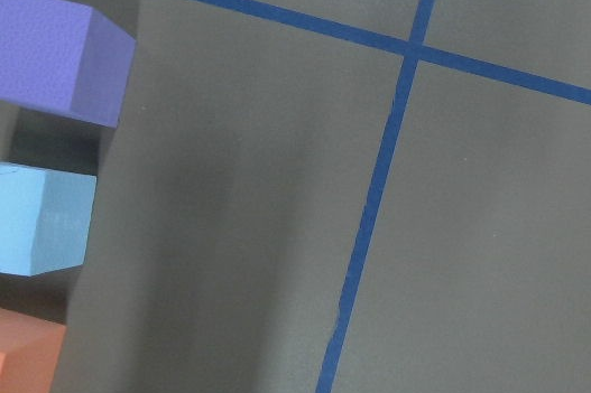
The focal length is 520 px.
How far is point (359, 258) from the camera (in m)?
0.35
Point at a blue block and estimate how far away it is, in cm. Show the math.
Location: (46, 204)
Edges: (33, 275), (48, 171)
Size in the image = sqrt((48 - 33)**2 + (275 - 171)**2) = 105 px
Real size ~ 5.8 cm
Distance from the camera = focal length * real size / size in the image = 520 * 5.8 / 105 = 28.7 cm
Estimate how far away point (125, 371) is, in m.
0.35
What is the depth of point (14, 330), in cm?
31.9
